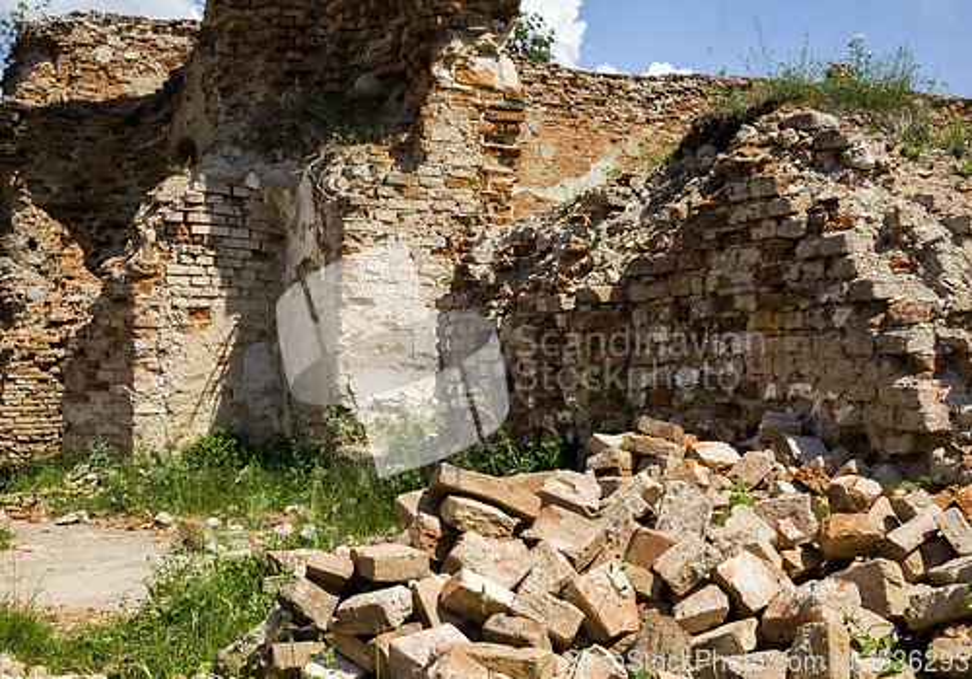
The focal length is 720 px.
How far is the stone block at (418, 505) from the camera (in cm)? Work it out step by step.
Endpoints: (396, 515), (440, 498)
Actual span ~ 20.6 cm
Span in the image = sqrt((440 - 396)**2 + (515 - 498)**2) = 47 px
Distance from the camera = focal length * actual span / span in the image = 720 * 20.6 / 47 = 315.6 cm
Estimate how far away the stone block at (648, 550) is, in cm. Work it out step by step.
Endpoints: (634, 531), (671, 546)
Actual span ~ 15.5 cm
Span in the image = sqrt((671 - 634)**2 + (546 - 531)**2) = 40 px
Distance from the camera = focal length * actual span / span in the image = 720 * 15.5 / 40 = 279.0 cm
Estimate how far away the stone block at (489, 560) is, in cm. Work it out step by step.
Endpoints: (454, 544), (530, 569)
Actual span ~ 29.5 cm
Span in the image = sqrt((530 - 454)**2 + (569 - 544)**2) = 80 px
Distance from the camera = focal length * actual span / span in the image = 720 * 29.5 / 80 = 265.5 cm
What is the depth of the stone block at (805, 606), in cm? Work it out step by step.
Endpoints: (761, 626), (858, 588)
Actual span ~ 33.3 cm
Span in the image = sqrt((858 - 761)**2 + (626 - 588)**2) = 104 px
Distance from the camera = focal length * actual span / span in the image = 720 * 33.3 / 104 = 230.5 cm
